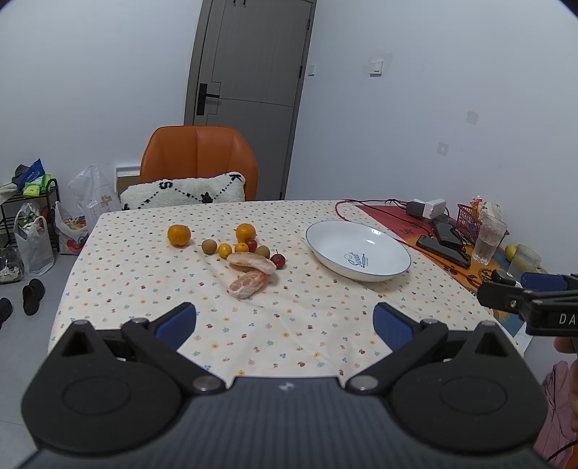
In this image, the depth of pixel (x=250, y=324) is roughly 0.33 m.
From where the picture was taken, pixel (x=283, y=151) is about 2.16 m away.
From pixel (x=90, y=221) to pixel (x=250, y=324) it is 1.68 m.
